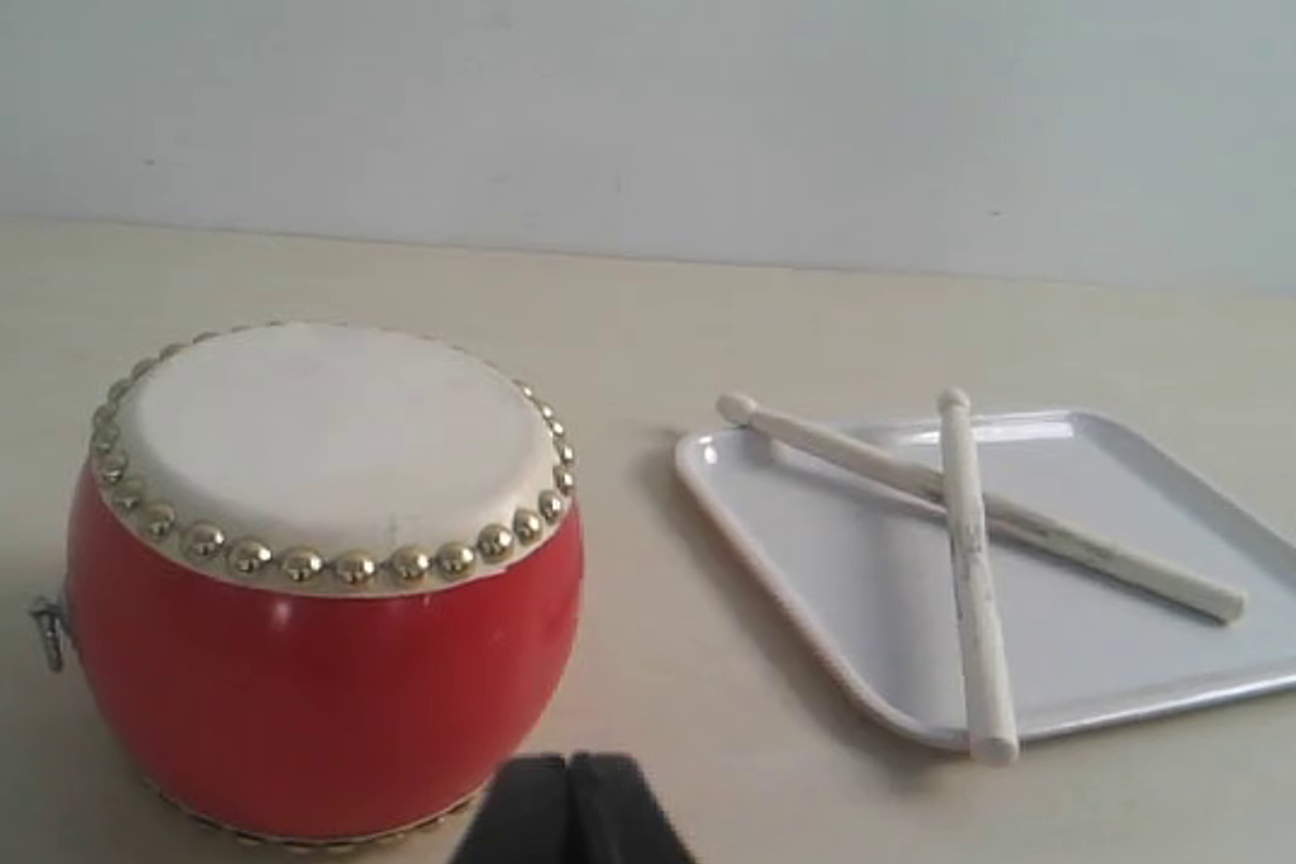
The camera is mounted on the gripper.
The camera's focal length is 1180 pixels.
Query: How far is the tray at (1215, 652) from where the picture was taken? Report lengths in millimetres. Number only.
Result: 459
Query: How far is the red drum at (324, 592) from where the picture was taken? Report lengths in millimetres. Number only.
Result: 267
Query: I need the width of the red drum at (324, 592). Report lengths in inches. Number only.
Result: 5.1
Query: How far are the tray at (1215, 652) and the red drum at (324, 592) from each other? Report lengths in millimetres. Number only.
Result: 361
